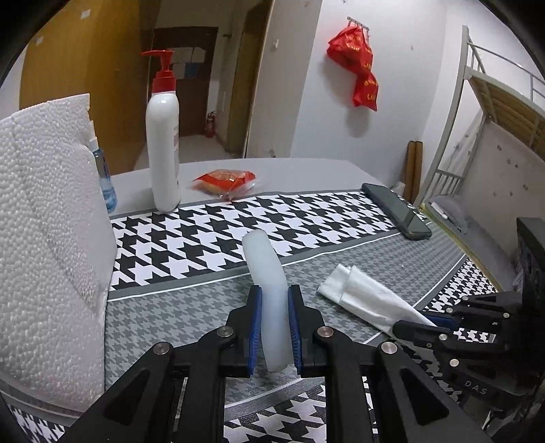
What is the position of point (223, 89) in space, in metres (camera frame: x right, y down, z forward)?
(-0.743, -2.188, 2.474)

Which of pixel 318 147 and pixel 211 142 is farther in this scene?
pixel 211 142

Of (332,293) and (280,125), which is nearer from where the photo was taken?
(332,293)

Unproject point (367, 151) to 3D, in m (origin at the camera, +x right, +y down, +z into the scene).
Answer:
(0.777, -0.713, 1.519)

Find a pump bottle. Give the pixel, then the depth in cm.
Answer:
(162, 143), 18.6 cm

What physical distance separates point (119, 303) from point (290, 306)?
0.481 ft

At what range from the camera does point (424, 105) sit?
139.7cm

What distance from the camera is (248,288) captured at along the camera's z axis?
17.9 cm

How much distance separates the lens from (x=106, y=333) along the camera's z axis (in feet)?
0.371

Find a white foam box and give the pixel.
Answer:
(44,239)

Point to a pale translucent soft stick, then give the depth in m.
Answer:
(264, 262), 0.142 m

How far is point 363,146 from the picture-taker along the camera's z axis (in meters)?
1.466

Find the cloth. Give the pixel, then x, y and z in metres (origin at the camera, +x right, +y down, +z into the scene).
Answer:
(361,295), at (0.075, 0.050, 0.165)

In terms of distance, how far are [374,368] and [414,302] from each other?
0.567 ft

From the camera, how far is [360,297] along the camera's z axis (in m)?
0.166

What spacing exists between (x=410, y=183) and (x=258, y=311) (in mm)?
2366

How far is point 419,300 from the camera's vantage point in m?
0.191

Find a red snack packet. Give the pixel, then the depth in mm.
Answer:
(225, 179), 281 mm

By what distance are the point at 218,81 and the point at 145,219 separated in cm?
366.9

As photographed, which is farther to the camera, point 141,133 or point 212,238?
point 141,133

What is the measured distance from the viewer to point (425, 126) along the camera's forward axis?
1591mm

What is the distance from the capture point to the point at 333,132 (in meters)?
1.285
